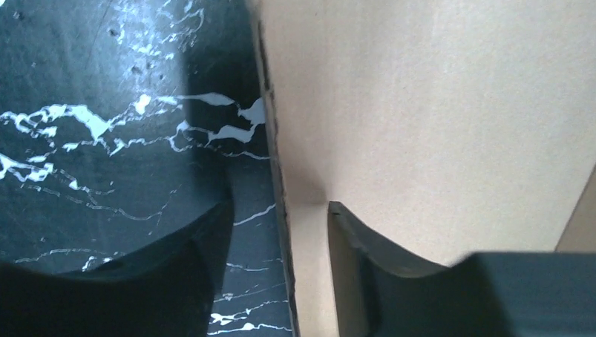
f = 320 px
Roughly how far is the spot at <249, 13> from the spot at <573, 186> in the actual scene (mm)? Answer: Taking depth into account, the spot at <249, 13> and the spot at <573, 186> are 204 millimeters apart.
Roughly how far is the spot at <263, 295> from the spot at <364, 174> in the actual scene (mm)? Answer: Taking depth into account, the spot at <263, 295> and the spot at <364, 174> are 94 millimeters apart.
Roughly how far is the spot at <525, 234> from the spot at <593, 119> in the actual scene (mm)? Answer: Taking depth into account, the spot at <525, 234> and the spot at <593, 119> are 77 millimeters apart.
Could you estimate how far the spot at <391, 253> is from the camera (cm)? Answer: The spot at <391, 253> lies at roughly 8.4 centimeters from the camera.
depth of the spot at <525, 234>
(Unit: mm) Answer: Relative to the camera, the spot at <525, 234> sits at a depth of 202 millimeters.
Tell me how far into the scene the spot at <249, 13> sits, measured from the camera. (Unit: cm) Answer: The distance between the lens and the spot at <249, 13> is 11.3 centimeters.
